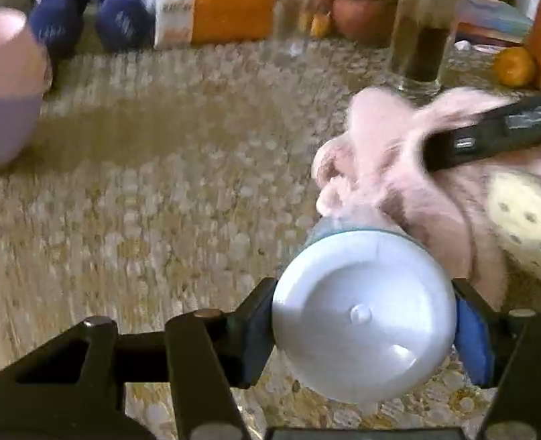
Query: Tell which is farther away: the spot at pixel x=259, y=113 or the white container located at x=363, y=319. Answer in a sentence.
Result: The spot at pixel x=259, y=113 is the farther one.
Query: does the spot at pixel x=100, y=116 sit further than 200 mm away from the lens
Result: yep
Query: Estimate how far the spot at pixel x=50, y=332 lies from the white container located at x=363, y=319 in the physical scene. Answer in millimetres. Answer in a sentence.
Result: My estimate is 184 mm.
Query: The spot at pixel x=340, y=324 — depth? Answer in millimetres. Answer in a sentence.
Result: It's roughly 119 mm from the lens.
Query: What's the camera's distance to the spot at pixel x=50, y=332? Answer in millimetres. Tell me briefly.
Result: Roughly 236 mm.
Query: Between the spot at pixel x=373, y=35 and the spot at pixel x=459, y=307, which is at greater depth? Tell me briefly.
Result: The spot at pixel x=373, y=35, I'd say.
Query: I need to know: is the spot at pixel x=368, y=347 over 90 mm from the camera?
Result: yep
